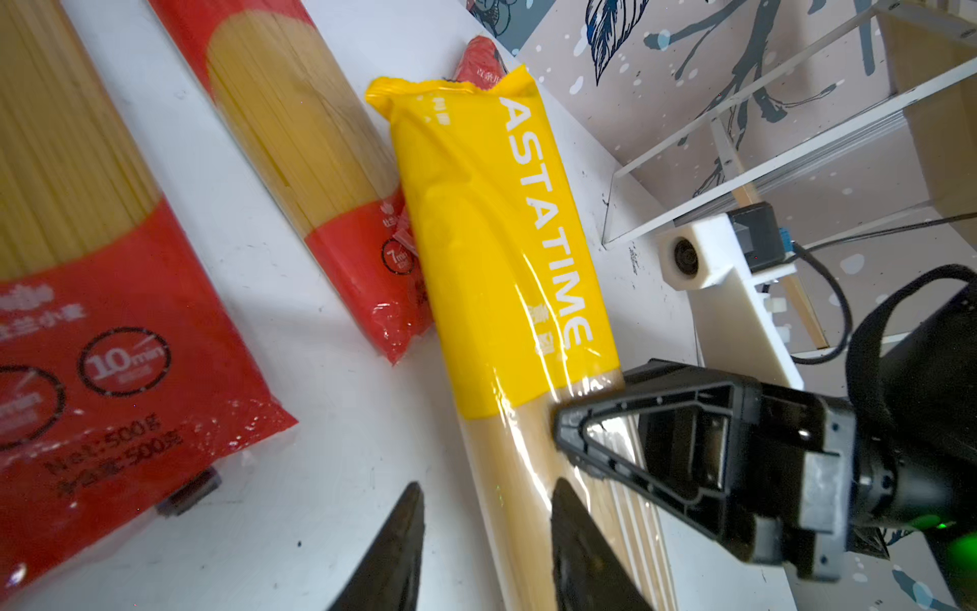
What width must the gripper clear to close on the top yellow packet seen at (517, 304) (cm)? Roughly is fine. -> about 8 centimeters
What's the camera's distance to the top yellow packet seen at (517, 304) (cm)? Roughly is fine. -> about 16 centimeters
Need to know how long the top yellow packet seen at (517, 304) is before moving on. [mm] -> about 150 millimeters
